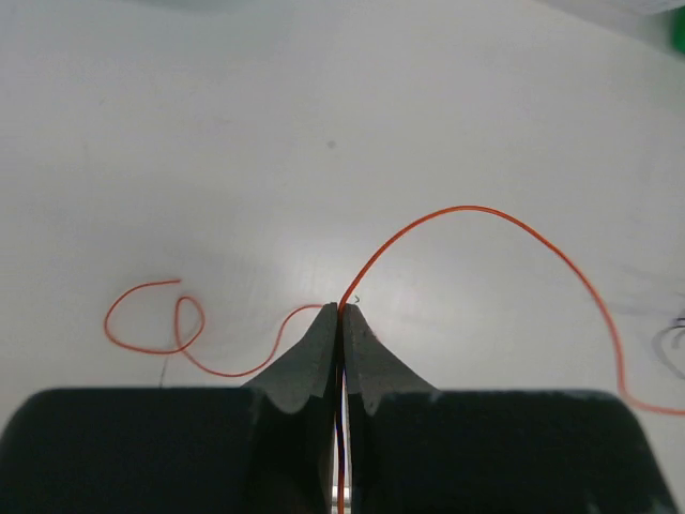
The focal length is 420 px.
(1) From the spot at 322,110, how far is the spot at 460,179? (Unit: meters)
Solution: approx. 0.134 meters
(2) Determine whether the spot at 460,179 or the spot at 121,260 is closer to the camera.
Solution: the spot at 121,260
(3) Please determine whether the spot at 545,33 is closer to the camera than the spot at 134,32. True or false?
Solution: false
(4) Where along the depth axis is the spot at 174,211, counting from the camera? (Unit: meters)
Solution: approx. 0.323 meters
